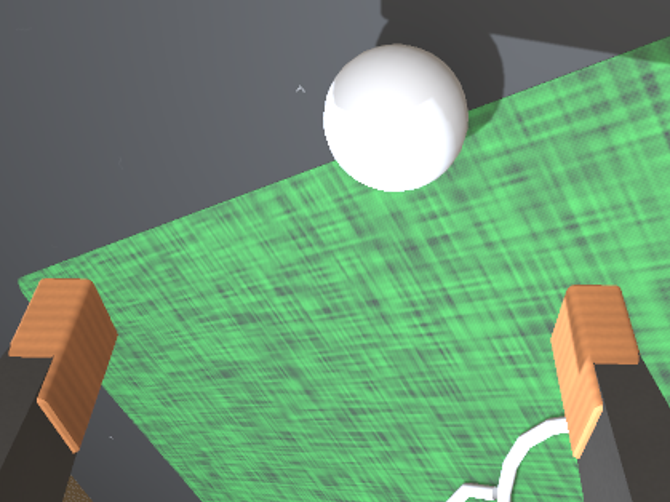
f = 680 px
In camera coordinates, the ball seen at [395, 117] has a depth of 17 centimeters.
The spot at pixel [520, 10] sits 17 centimeters from the camera.
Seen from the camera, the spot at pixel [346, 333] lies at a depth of 29 centimeters.
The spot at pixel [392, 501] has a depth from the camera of 36 centimeters.
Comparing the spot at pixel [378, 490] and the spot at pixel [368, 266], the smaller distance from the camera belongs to the spot at pixel [368, 266].
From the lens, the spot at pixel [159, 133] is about 28 centimeters away.
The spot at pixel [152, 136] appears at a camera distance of 28 centimeters.
